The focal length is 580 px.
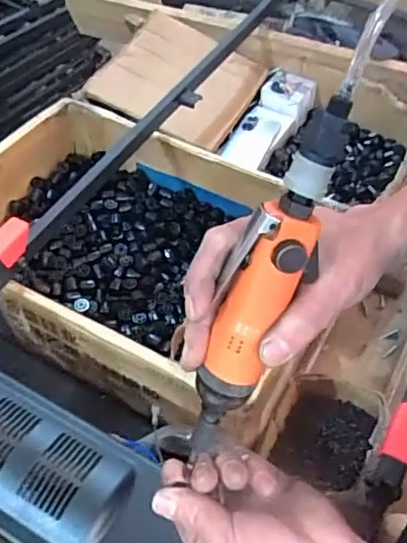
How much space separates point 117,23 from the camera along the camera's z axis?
1255 millimetres

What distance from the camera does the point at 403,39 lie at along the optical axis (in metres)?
1.024

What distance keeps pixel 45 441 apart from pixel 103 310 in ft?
1.128

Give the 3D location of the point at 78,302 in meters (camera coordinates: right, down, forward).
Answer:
(-0.183, 0.044, 0.867)

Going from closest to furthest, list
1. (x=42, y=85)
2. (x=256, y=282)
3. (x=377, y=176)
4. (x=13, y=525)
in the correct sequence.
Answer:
(x=256, y=282), (x=13, y=525), (x=377, y=176), (x=42, y=85)

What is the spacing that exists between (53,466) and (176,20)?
0.883 meters

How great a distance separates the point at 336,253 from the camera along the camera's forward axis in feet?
1.204

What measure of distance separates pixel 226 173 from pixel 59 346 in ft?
1.117

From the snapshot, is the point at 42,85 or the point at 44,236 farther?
the point at 42,85

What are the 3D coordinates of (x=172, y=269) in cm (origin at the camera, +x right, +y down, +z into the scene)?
(-5.0, -0.3, 93.7)

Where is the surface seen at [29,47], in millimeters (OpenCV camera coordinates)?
(-475, -611, 1558)

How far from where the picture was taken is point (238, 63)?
1.066 metres

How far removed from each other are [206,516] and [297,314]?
0.532 ft

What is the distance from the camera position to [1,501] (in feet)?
1.722

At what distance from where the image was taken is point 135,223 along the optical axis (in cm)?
95.4

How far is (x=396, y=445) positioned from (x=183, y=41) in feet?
2.849

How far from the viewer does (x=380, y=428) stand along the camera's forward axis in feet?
2.370

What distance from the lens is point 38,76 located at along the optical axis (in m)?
1.647

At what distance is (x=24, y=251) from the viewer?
69.9 centimetres

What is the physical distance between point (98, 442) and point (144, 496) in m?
0.063

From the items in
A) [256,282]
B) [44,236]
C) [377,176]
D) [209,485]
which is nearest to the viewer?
[256,282]

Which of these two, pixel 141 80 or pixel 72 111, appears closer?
pixel 72 111
